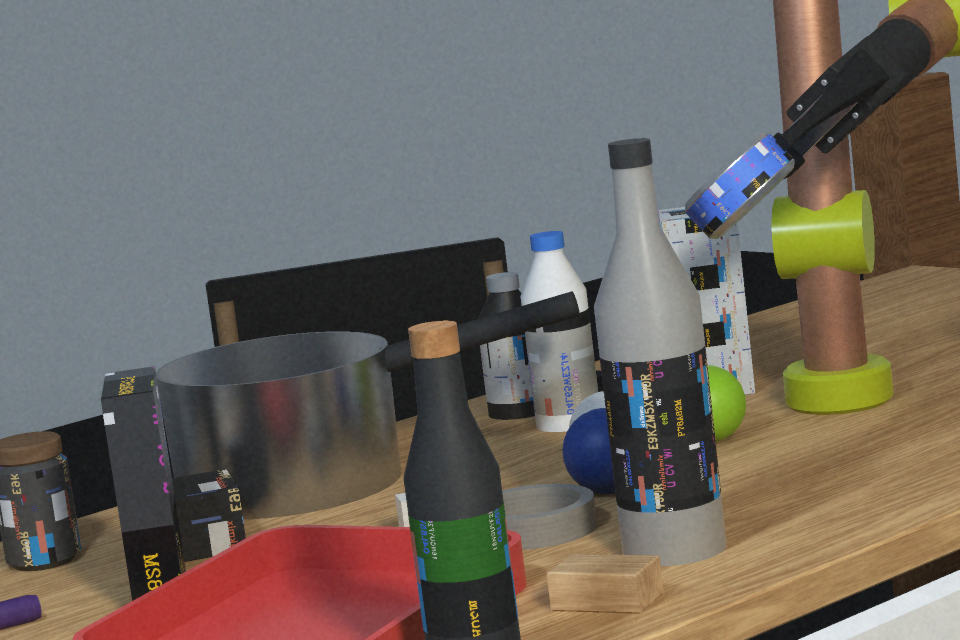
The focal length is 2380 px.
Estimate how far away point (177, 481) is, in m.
1.914
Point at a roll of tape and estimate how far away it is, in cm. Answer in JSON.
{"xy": [549, 513], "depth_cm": 178.4}
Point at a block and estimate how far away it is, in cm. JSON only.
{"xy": [605, 583], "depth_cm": 160.5}
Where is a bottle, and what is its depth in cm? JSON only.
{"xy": [656, 380], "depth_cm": 167.2}
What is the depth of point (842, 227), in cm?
204.8
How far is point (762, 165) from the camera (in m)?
1.720
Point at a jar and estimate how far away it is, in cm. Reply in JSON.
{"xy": [36, 503], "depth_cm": 187.8}
